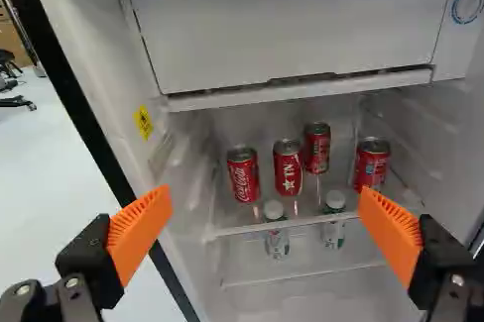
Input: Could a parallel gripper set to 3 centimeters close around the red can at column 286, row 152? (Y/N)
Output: N.
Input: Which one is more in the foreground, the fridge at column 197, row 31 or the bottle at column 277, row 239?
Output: The fridge.
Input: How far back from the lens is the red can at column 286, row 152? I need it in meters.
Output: About 0.431 meters.
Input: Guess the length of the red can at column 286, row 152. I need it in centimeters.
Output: About 11.1 centimeters.
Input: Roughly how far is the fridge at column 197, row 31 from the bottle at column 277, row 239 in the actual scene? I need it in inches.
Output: About 17.3 inches.
